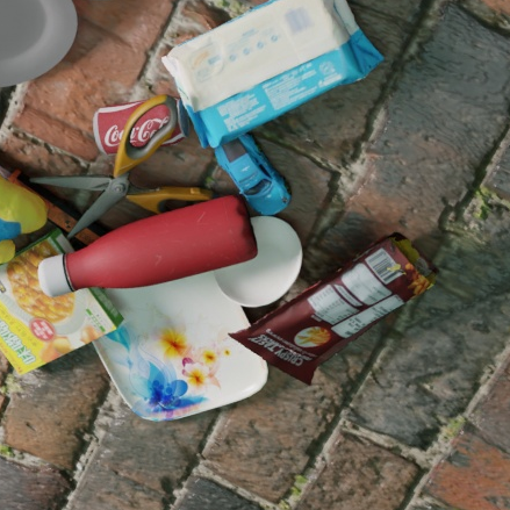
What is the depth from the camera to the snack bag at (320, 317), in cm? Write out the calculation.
Edge pixels: (267, 362), (428, 260)
Actual span across the line of sight ≈ 20.6 cm
Span in pixels = √((428 − 267)² + (362 − 260)²) = 191 px
Focal length ≈ 1070 px
Distance = focal length × actual span / span in pixels = 1070 × 20.6 / 191 = 115.4 cm
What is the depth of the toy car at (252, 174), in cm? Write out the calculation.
Edge pixels: (228, 141), (280, 212)
Actual span across the line of sight ≈ 9.5 cm
Span in pixels = √((280 − 228)² + (212 − 141)²) = 88 px
Distance = focal length × actual span / span in pixels = 1070 × 9.5 / 88 = 115.5 cm
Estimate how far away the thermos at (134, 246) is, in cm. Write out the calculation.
Edge pixels: (38, 278), (252, 224)
Actual span across the line of sight ≈ 23.9 cm
Span in pixels = √((252 − 38)² + (278 − 224)²) = 221 px
Distance = focal length × actual span / span in pixels = 1070 × 23.9 / 221 = 115.7 cm
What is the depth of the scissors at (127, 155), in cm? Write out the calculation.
Edge pixels: (29, 179), (186, 134)
Actual span across the line of sight ≈ 17.6 cm
Span in pixels = √((186 − 29)² + (179 − 134)²) = 163 px
Distance = focal length × actual span / span in pixels = 1070 × 17.6 / 163 = 115.5 cm
